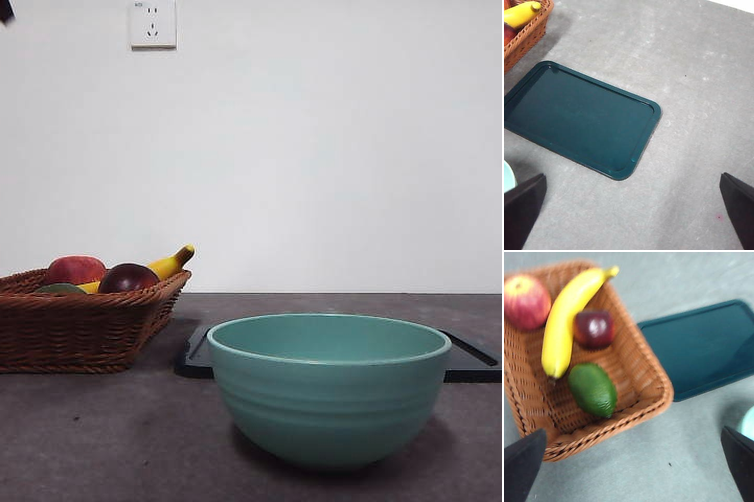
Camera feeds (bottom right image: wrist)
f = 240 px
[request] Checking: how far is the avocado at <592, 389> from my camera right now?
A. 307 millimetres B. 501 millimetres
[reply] A
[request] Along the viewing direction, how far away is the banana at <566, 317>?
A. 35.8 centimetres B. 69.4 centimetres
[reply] A
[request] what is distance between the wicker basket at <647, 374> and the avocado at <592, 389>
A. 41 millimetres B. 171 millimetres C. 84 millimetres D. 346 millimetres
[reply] C
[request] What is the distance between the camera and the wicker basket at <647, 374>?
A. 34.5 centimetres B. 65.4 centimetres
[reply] A
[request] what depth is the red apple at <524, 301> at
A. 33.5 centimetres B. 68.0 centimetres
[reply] A
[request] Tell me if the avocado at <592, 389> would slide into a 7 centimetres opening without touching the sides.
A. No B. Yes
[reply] B
